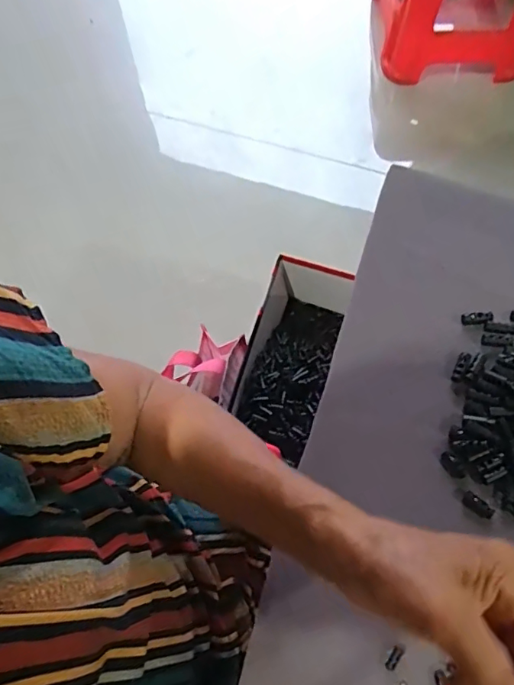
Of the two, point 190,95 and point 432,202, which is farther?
point 190,95

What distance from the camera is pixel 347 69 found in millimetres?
1746

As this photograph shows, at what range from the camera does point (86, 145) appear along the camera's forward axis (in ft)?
6.148

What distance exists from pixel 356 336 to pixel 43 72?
66.55 inches

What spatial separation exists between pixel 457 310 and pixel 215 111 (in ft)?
5.755

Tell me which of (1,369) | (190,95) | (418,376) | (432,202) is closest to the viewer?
(1,369)

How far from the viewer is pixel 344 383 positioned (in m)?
0.394

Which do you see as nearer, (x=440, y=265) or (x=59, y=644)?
(x=59, y=644)

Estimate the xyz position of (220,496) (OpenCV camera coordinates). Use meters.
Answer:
(-0.022, 0.101, 0.301)

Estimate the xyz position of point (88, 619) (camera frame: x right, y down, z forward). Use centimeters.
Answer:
(-8.5, 14.2, 23.4)

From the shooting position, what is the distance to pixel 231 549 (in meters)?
0.441

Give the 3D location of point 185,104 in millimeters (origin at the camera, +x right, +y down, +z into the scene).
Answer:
(-232, -796, 2015)

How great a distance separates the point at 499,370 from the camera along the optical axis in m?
0.379

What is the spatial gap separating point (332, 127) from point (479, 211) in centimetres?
156.7

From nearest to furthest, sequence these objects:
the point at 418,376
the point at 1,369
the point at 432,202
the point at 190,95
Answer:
the point at 1,369
the point at 418,376
the point at 432,202
the point at 190,95

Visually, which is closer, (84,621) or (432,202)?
(84,621)

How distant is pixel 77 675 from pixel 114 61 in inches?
66.61

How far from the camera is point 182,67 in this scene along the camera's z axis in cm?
193.3

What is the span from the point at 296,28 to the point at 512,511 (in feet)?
5.769

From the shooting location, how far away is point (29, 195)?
1998 mm

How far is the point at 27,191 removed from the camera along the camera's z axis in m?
1.992

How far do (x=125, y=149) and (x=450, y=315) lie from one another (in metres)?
1.648

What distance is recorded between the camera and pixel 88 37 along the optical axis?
1.595 metres
